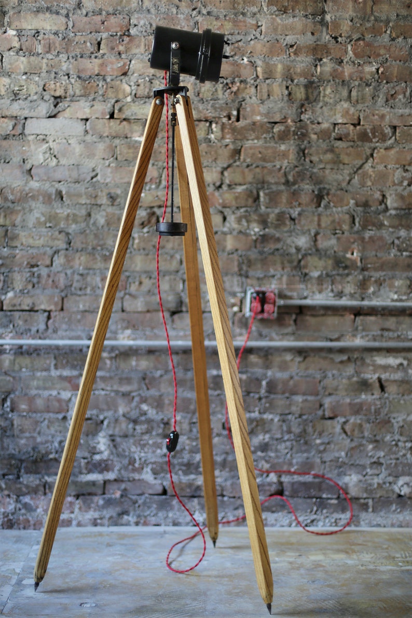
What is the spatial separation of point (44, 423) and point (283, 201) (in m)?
1.23

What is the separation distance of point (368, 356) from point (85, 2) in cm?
166

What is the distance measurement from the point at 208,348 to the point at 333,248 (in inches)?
23.7

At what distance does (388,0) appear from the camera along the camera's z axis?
5.81 ft

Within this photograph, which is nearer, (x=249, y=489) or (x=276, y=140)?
(x=249, y=489)

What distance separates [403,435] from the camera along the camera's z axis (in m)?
1.86

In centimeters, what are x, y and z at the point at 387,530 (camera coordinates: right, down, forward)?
(69, 84, 184)

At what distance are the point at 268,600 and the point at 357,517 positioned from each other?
0.78 m

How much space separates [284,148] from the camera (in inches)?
71.3

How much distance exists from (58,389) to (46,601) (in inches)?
27.5

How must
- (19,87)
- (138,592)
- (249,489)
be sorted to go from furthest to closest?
1. (19,87)
2. (138,592)
3. (249,489)

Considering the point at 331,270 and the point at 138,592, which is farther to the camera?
the point at 331,270

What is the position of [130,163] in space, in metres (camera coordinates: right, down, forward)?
(-0.28, -0.54, 1.81)

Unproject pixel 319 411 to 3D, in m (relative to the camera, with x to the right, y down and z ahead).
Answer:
(0.43, 0.39, 1.86)

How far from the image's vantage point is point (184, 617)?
1.34 meters

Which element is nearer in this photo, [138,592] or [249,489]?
[249,489]

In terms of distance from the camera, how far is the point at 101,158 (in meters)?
1.81

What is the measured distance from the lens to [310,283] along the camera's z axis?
6.03 ft

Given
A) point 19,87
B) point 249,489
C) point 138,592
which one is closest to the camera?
point 249,489

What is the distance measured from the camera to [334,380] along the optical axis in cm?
186

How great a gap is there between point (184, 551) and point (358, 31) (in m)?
1.95

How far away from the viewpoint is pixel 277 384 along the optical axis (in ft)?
6.09

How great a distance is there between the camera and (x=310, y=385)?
1.86 metres
